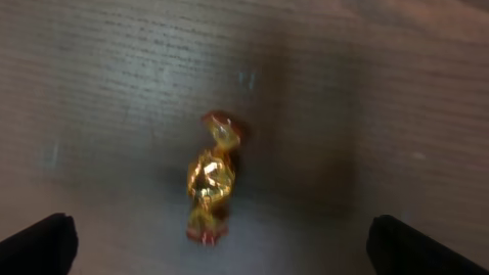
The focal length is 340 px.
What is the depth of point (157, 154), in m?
0.155
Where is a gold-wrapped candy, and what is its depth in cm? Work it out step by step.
Pixel: (211, 176)
Opposite edges: (199, 241), (223, 113)
Span in pixels = √((223 - 199)² + (241 - 113)²) = 130 px
Real span ≈ 6.0 cm
Depth = focal length · real span / span in pixels = 340 · 6.0 / 130 = 15.7 cm
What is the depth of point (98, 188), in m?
0.158
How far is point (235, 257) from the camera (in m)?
0.158
